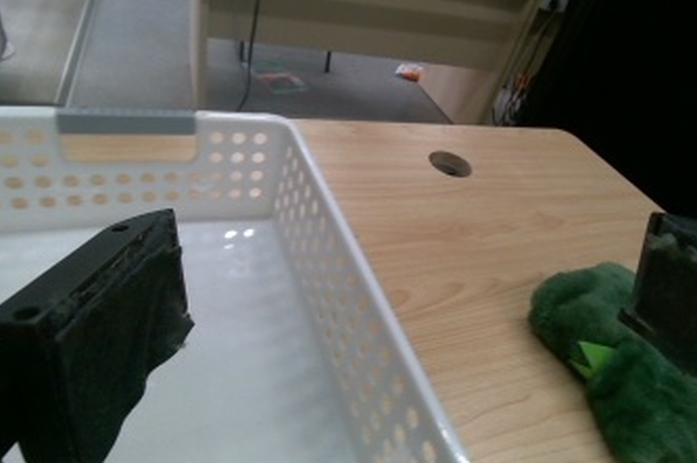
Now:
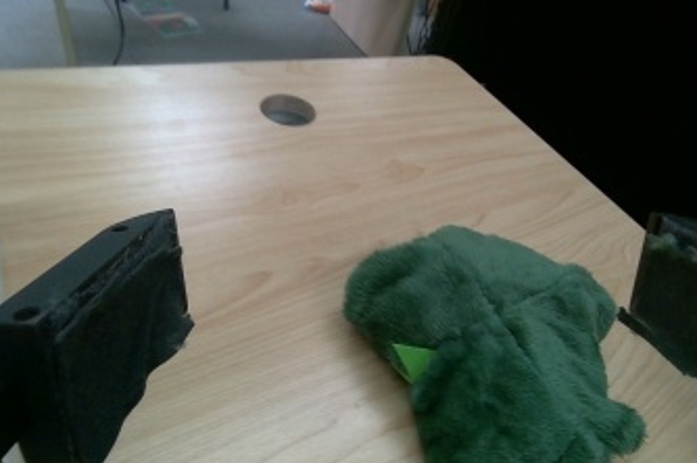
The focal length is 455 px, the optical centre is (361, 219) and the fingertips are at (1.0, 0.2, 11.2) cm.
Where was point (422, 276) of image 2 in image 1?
[599, 293]
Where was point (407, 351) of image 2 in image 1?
[591, 347]
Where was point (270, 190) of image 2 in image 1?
[449, 224]
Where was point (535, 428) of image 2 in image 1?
out of view
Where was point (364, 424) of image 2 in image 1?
[549, 402]
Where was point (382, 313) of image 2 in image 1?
[568, 319]
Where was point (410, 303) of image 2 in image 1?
[591, 312]
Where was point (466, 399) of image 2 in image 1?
[644, 385]
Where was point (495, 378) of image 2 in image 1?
[668, 372]
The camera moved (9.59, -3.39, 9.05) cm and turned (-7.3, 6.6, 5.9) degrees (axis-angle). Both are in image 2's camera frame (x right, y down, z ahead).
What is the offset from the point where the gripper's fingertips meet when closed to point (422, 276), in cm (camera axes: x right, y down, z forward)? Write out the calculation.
Same point in image 1: (599, 293)
Lens distortion: small
With the camera's turn undone = (599, 293) rotated by (7.3, -6.6, -5.9) degrees = (537, 212)
Shift in x = 537 - 422 = 115 px
Pixels from centre = 537 - 361 = 176 px
Depth = (focal length * move right - pixels from centre * move ahead) / shift = (455 * 9.59 - 176 * 9.05) / 115 = (4363.45 - 1592.8) / 115 = 2770.65 / 115 = 24.1 cm
Right of the camera = (x - centre x) * depth / focal length = (422 - 361) * 24.1 / 455 = 3.2 cm
Down from the camera = (y - centre y) * depth / focal length = (276 - 219) * 24.1 / 455 = 3.0 cm
Offset = (right, down, depth) - fingertips = (3.2, 3.0, 24.1) - (1.0, 0.2, 11.2) = (2.2, 2.8, 12.9) cm
Between the fingers? no
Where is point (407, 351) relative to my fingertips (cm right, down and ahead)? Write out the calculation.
Same point in image 1: (591, 347)
Lens distortion: small
With the camera's turn undone = (591, 347) rotated by (7.3, -6.6, -5.9) degrees = (532, 262)
Shift in x = 532 - 407 = 125 px
Pixels from centre = 532 - 361 = 171 px
Depth = (focal length * move right - pixels from centre * move ahead) / shift = (455 * 9.59 - 171 * 9.05) / 125 = (4363.45 - 1547.55) / 125 = 2815.9 / 125 = 22.5 cm
Right of the camera = (x - centre x) * depth / focal length = (407 - 361) * 22.5 / 455 = 2.3 cm
Down from the camera = (y - centre y) * depth / focal length = (351 - 219) * 22.5 / 455 = 6.5 cm
Offset = (right, down, depth) - fingertips = (2.3, 6.5, 22.5) - (1.0, 0.2, 11.2) = (1.3, 6.3, 11.3) cm
Between the fingers? no
